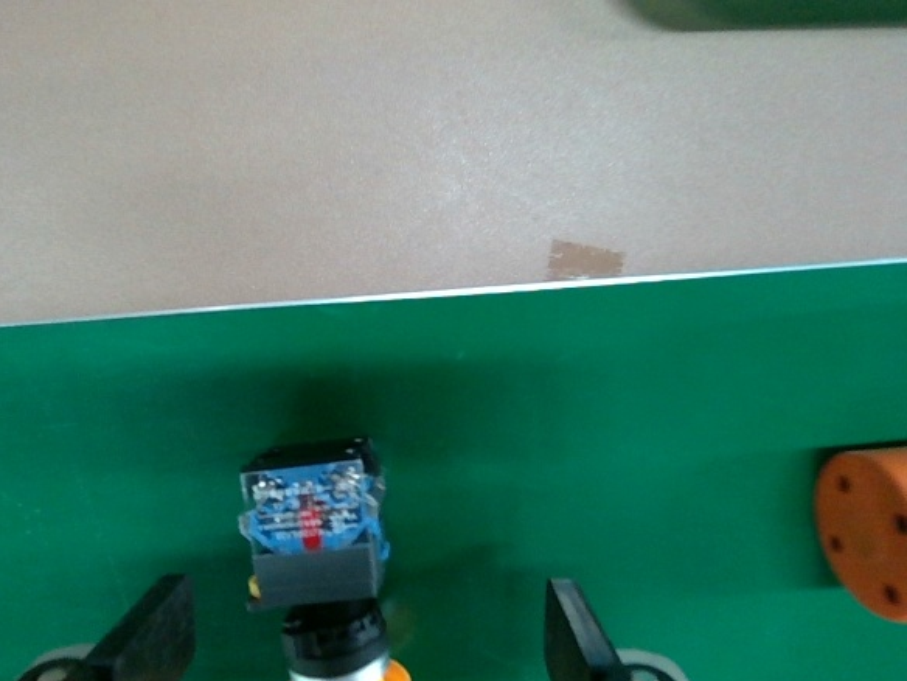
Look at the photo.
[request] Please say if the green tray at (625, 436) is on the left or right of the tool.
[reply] Right.
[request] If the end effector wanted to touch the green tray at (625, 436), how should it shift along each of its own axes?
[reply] Right 0.073 m / up 0.040 m / forward 0.016 m.
